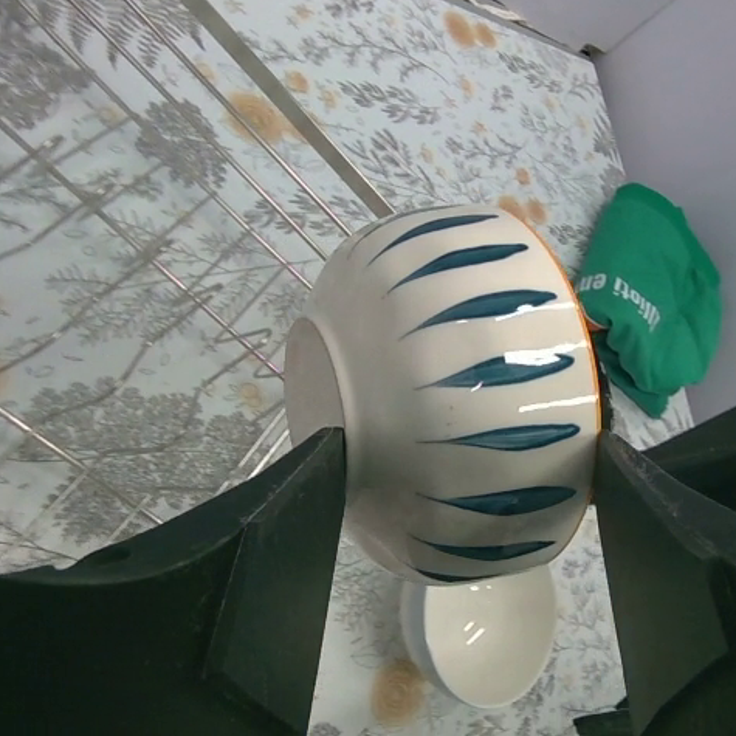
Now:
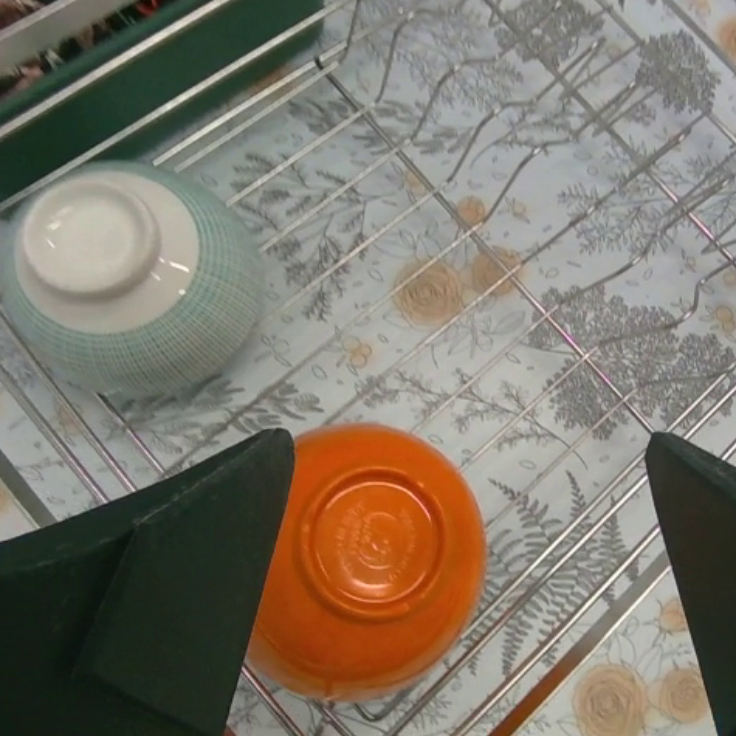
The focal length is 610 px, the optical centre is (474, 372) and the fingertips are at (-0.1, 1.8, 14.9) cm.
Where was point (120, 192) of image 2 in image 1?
out of view
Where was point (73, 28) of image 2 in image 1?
out of view
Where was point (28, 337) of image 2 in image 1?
out of view
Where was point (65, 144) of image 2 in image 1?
out of view
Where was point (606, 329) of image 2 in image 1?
[120, 425]
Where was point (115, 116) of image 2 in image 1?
out of view
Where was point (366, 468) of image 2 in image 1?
out of view
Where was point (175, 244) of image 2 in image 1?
out of view
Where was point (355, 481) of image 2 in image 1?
out of view
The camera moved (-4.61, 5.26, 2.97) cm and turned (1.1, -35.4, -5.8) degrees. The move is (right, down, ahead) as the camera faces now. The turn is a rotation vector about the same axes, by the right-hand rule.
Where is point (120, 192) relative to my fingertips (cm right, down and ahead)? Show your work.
In image 1: out of view, so can't triangulate
Depth ≈ 24.1 cm
Right of the camera ≈ -14.2 cm
Down from the camera ≈ -7.2 cm
Offset = (right, down, depth) - fingertips = (-14.2, -7.2, 24.1) - (-0.1, 1.8, 14.9) = (-14.1, -9.0, 9.2) cm
Would closing now pinch that exact spot? no
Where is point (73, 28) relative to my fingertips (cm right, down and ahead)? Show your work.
In image 1: out of view, so can't triangulate
Depth ≈ 23.1 cm
Right of the camera ≈ -15.4 cm
Down from the camera ≈ -13.2 cm
Offset = (right, down, depth) - fingertips = (-15.4, -13.2, 23.1) - (-0.1, 1.8, 14.9) = (-15.3, -15.0, 8.2) cm
Would closing now pinch that exact spot? no
